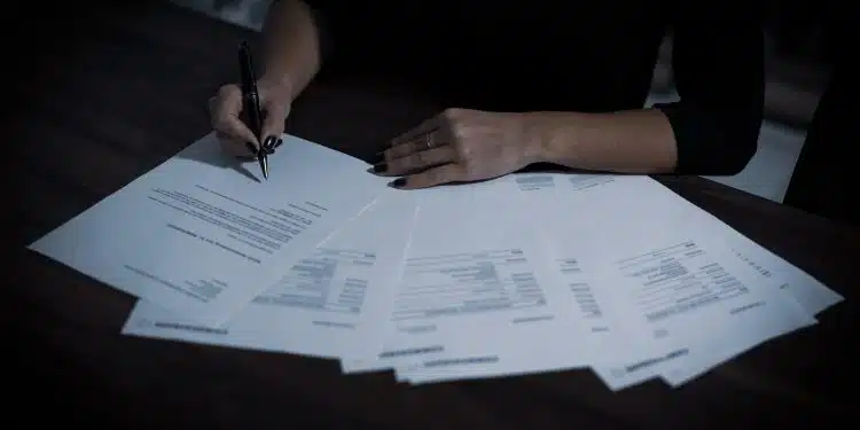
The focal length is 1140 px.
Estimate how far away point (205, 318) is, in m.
0.970
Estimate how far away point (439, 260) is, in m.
1.040
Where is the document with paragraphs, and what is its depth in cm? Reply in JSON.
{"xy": [212, 227], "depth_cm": 106.2}
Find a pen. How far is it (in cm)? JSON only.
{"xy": [252, 103], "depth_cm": 117.9}
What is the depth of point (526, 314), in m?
0.989
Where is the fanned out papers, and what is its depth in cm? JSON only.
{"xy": [437, 267], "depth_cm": 103.2}
